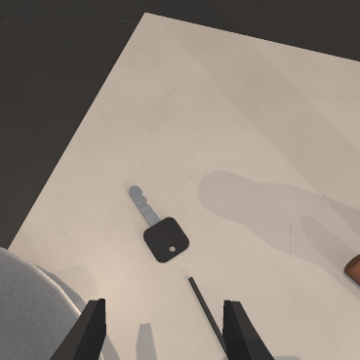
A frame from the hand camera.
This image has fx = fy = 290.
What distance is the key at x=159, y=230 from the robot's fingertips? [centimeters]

7.7 cm

